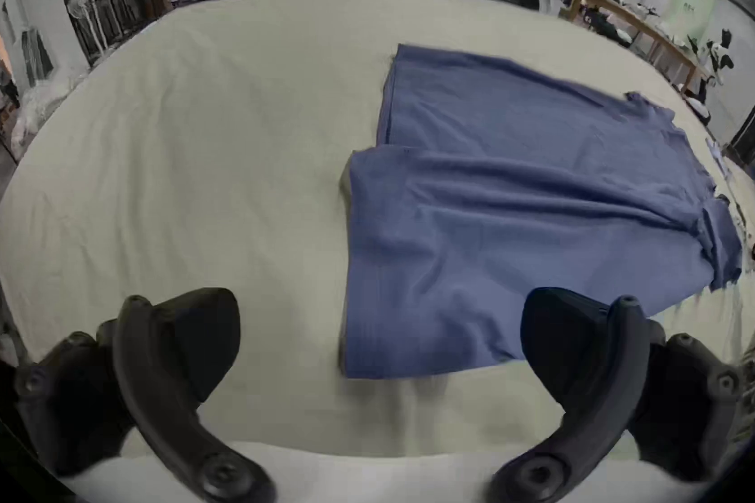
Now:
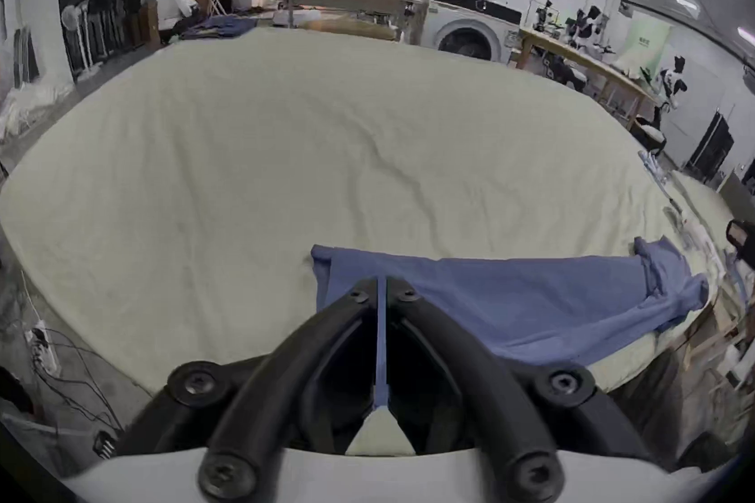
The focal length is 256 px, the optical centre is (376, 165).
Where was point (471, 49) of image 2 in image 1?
out of view
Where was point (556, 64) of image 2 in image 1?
[598, 22]
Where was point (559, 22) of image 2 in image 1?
out of view
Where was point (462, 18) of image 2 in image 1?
out of view
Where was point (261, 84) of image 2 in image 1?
[255, 48]
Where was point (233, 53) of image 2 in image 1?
[229, 13]
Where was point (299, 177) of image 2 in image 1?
[294, 217]
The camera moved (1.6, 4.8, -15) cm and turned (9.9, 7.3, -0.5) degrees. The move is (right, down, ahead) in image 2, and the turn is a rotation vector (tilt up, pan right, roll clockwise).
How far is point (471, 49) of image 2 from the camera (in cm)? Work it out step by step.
In image 1: out of view, so can't triangulate
Depth ≈ 141.6 cm
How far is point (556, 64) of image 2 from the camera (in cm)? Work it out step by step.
In image 1: (598, 22)
Lens distortion: too large to triangulate
Depth ≈ 334.1 cm
